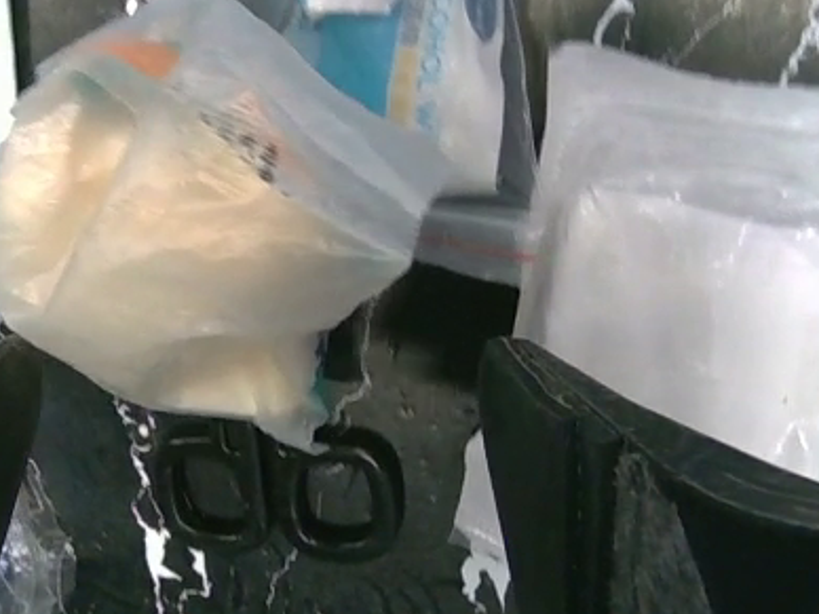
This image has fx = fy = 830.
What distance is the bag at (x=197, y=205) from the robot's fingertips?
0.037 m
